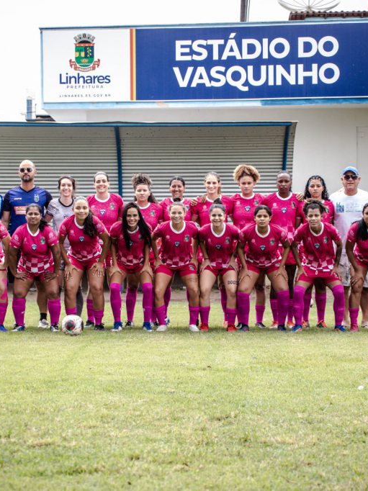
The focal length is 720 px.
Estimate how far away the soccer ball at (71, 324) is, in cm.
853.1
